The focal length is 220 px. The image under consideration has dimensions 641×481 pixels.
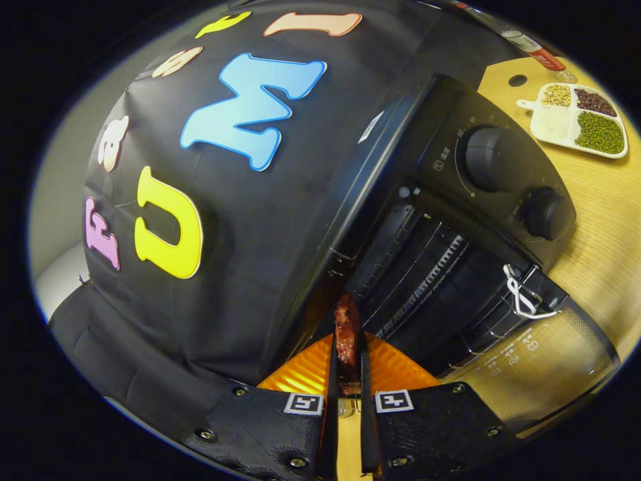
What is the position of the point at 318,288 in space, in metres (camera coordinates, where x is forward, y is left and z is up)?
(0.103, 0.001, -0.027)

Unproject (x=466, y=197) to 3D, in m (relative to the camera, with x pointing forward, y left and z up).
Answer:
(0.086, -0.071, 0.025)

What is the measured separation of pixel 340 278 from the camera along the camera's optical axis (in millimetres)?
100

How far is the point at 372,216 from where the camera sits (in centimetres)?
8.8

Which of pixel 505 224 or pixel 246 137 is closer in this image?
pixel 505 224

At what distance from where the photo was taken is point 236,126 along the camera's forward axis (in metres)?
0.40

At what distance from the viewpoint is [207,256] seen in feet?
1.73

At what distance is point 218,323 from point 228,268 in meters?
0.26

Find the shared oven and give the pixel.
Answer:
(450, 267)

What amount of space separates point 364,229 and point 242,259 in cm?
49.2

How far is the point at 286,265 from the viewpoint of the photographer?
52.6 cm

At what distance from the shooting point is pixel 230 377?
743 millimetres

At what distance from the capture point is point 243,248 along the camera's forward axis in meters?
0.51

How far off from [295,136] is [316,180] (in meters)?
0.12

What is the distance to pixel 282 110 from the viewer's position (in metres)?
0.38

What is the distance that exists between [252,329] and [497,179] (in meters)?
0.73

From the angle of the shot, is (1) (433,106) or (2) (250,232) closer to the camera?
(1) (433,106)

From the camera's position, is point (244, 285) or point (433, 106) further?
point (244, 285)
